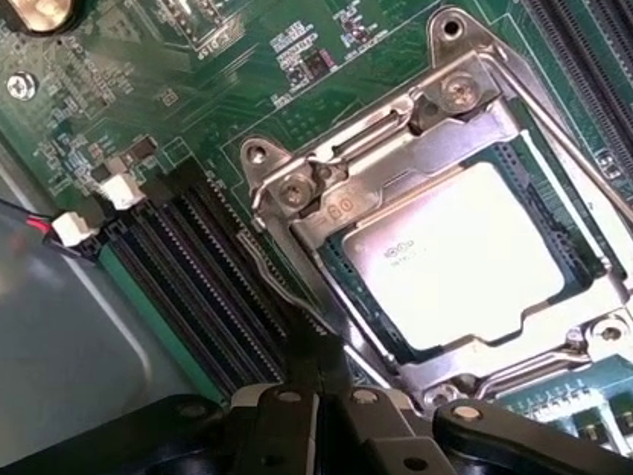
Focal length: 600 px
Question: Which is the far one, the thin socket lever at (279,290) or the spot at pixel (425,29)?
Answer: the thin socket lever at (279,290)

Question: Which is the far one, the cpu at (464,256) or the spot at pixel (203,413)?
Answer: the cpu at (464,256)

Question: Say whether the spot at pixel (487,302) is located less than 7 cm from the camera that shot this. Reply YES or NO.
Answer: NO

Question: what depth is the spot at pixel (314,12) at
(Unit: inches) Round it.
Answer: 5 in

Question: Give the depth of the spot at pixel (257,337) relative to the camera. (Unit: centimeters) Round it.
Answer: 18 cm

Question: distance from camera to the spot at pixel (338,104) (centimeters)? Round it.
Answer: 15 cm

